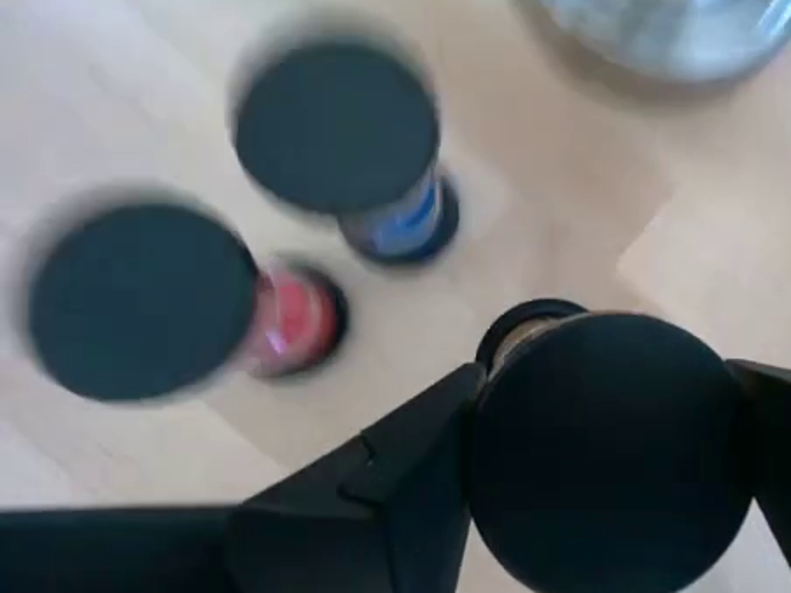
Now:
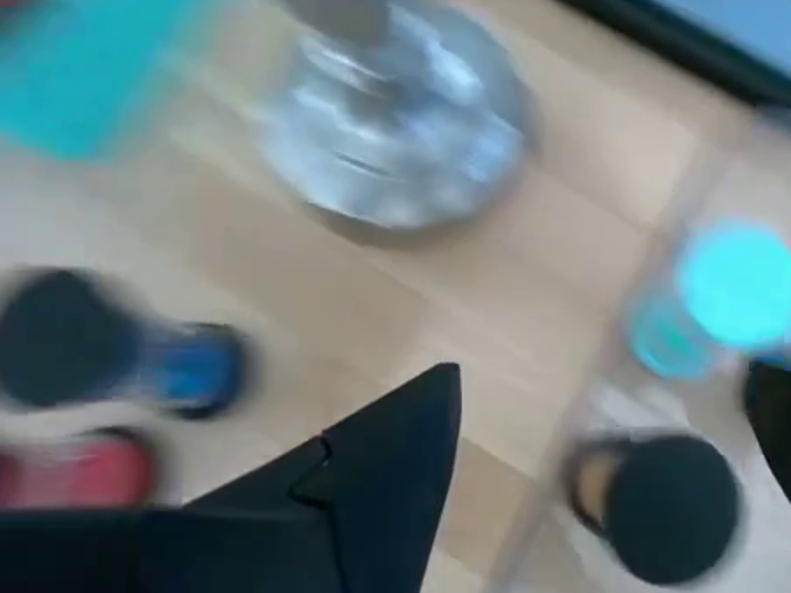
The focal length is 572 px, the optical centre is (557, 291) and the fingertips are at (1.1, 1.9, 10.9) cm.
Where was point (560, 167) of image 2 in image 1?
out of view
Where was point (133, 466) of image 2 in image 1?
[325, 314]
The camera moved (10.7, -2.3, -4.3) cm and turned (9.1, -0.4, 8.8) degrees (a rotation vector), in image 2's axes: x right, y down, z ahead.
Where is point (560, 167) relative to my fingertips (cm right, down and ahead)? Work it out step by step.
Same point in image 1: out of view, so can't triangulate
Depth ~ 31.4 cm
Right of the camera = (x - centre x) * depth / focal length = (560 - 557) * 31.4 / 572 = 0.2 cm
Down from the camera = (y - centre y) * depth / focal length = (167 - 291) * 31.4 / 572 = -6.8 cm
From the fingertips = (right, down, depth) - fingertips = (0.2, -6.8, 31.4) - (1.1, 1.9, 10.9) = (-0.9, -8.7, 20.5) cm
Between the fingers? no
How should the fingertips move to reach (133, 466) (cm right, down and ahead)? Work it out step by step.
Same point in image 1: (325, 314)
Lens distortion: small
Corrected for the turn = (325, 314) rotated by (-9.1, 0.4, -8.8) degrees = (338, 442)
Parallax in x = 338 - 133 = 205 px
Pixels from centre = 338 - 557 = -219 px
Depth = (focal length * move right - pixels from centre * move ahead) / parallax = (572 * 10.7 - (-219) * (-4.3)) / 205 = (6120.4 - 941.7) / 205 = 5178.7 / 205 = 25.3 cm
Right of the camera ~ -19.0 cm
Down from the camera ~ 7.8 cm
From the fingertips = (right, down, depth) - fingertips = (-19.0, 7.8, 25.3) - (1.1, 1.9, 10.9) = (-20.1, 5.9, 14.4) cm
Between the fingers? no
